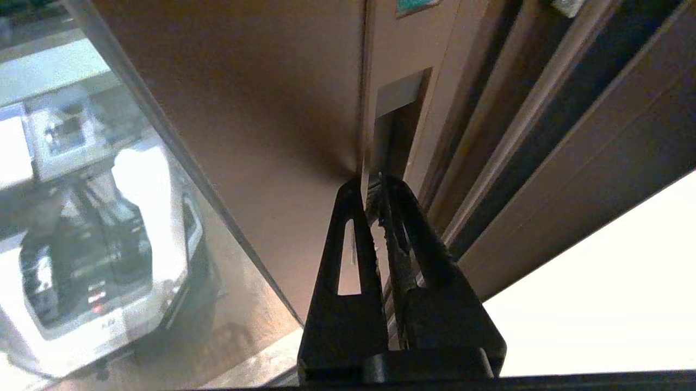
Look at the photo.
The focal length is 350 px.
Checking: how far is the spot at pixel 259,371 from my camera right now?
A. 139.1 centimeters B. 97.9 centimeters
B
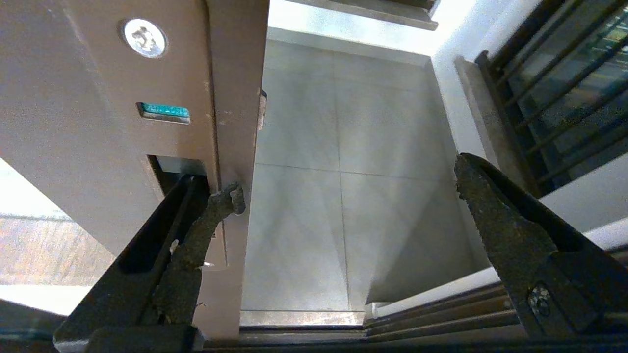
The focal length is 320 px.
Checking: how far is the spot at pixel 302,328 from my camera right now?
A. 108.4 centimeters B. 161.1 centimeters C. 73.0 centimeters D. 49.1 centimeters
A
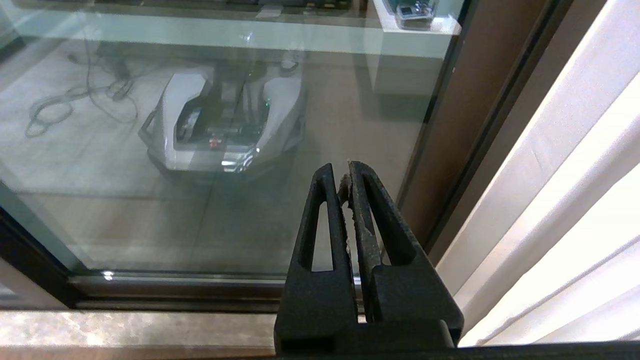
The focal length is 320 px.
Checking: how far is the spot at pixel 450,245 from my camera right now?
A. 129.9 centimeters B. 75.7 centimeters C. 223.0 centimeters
B
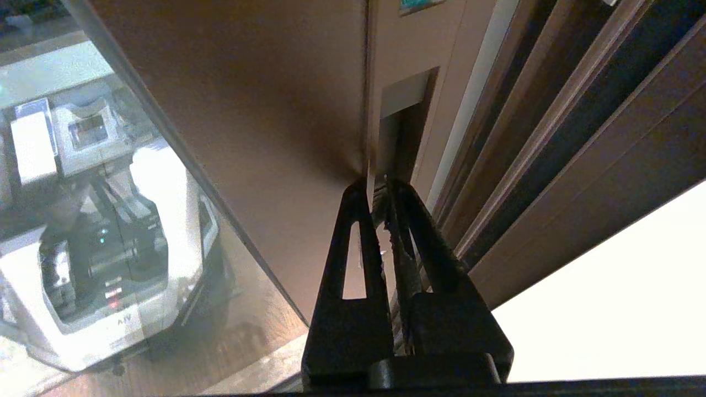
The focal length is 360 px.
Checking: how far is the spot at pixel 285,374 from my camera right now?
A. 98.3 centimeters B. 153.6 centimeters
A
